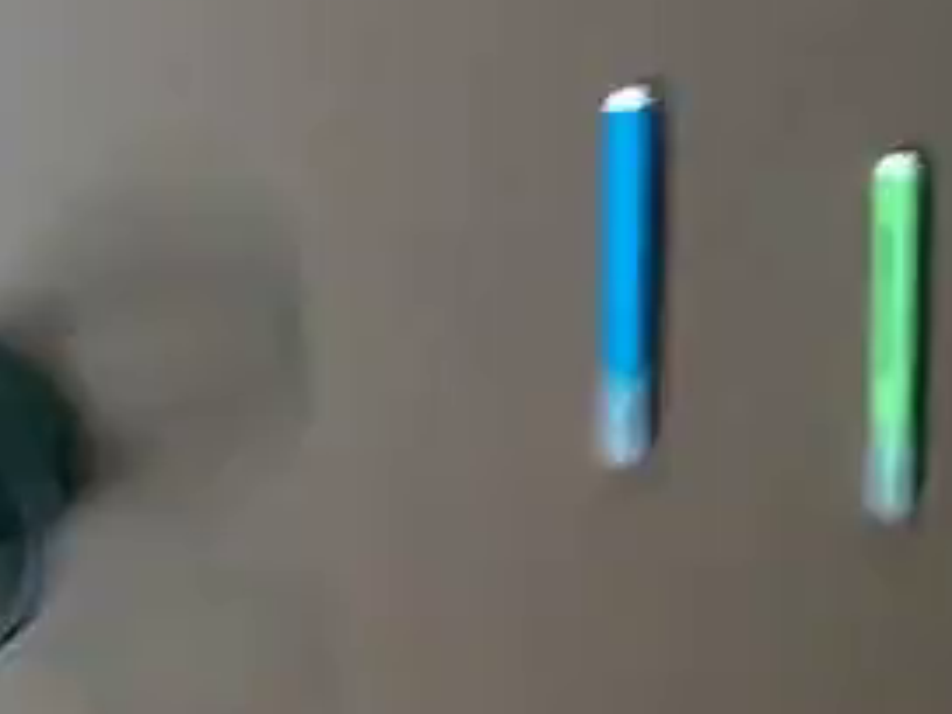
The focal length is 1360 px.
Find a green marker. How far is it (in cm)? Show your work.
Location: (904, 176)
Edges: (893, 519), (900, 152)
Span in pixels = √((900 - 893)² + (519 - 152)²) = 367 px
Actual span ≈ 14.2 cm
Distance from the camera = focal length × actual span / span in pixels = 1360 × 14.2 / 367 = 52.6 cm
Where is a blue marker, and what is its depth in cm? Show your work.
Location: (631, 106)
Edges: (630, 85), (630, 463)
Span in pixels = 463 - 85 = 378 px
Actual span ≈ 14.2 cm
Distance from the camera = focal length × actual span / span in pixels = 1360 × 14.2 / 378 = 51.1 cm
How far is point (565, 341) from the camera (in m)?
0.506
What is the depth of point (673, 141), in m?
0.495
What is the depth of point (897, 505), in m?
0.523
